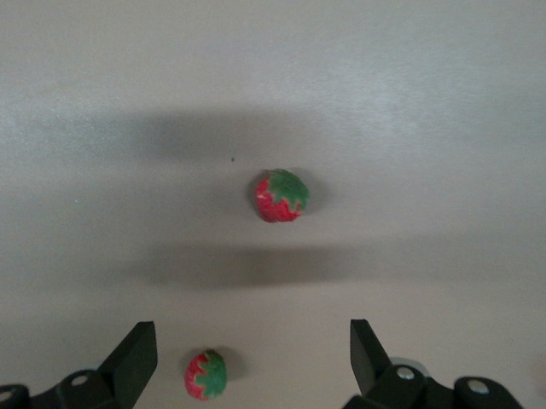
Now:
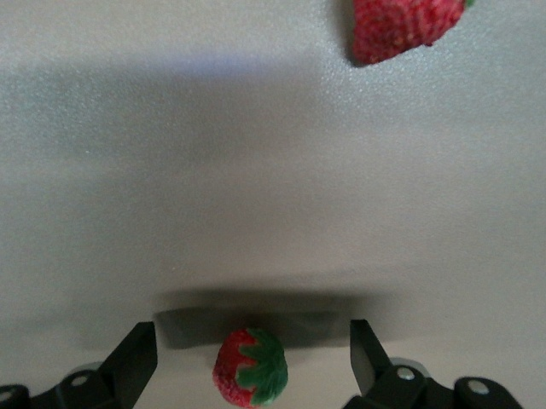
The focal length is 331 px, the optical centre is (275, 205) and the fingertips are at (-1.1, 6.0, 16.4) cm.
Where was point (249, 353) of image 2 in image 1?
[203, 367]
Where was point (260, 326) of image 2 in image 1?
[214, 352]
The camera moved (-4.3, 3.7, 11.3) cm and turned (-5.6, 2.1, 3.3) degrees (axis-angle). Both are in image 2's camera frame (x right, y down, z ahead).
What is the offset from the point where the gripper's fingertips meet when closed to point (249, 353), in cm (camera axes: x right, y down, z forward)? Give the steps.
Match in image 1: (203, 367)
Lens distortion: small
Corrected for the turn = (203, 367) rotated by (5.6, -2.1, -3.3) degrees = (202, 334)
Parallax in x = 202 − 249 = -47 px
Pixels from centre = 202 − 275 = -73 px
Depth = (focal length × move right − pixels from centre × move ahead) ÷ parallax = (331 × (-4.3) − (-73) × 11.3) ÷ (-47) = (-1423.3 − (-824.9)) ÷ (-47) = -598.4 ÷ (-47) = 12.7 cm
Right of the camera = (x − centre x) × depth ÷ focal length = (249 − 275) × 12.7 ÷ 331 = -1.0 cm
Down from the camera = (y − centre y) × depth ÷ focal length = (353 − 205) × 12.7 ÷ 331 = 5.7 cm
From the fingertips = (right, down, depth) − fingertips = (-1.0, 5.7, 12.7) − (-1.1, 6.0, 16.4) = (0.1, -0.3, -3.7) cm
Between the fingers? maybe
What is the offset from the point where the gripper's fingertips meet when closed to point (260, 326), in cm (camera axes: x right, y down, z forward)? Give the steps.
Match in image 1: (214, 352)
Lens distortion: small
Corrected for the turn = (214, 352) rotated by (5.6, -2.1, -3.3) degrees = (211, 319)
Parallax in x = 211 − 260 = -49 px
Pixels from centre = 211 − 275 = -64 px
Depth = (focal length × move right − pixels from centre × move ahead) ÷ parallax = (331 × (-4.3) − (-64) × 11.3) ÷ (-49) = (-1423.3 − (-723.2)) ÷ (-49) = -700.1 ÷ (-49) = 14.3 cm
Right of the camera = (x − centre x) × depth ÷ focal length = (260 − 275) × 14.3 ÷ 331 = -0.6 cm
Down from the camera = (y − centre y) × depth ÷ focal length = (326 − 205) × 14.3 ÷ 331 = 5.2 cm
From the fingertips = (right, down, depth) − fingertips = (-0.6, 5.2, 14.3) − (-1.1, 6.0, 16.4) = (0.5, -0.8, -2.1) cm
Between the fingers? yes
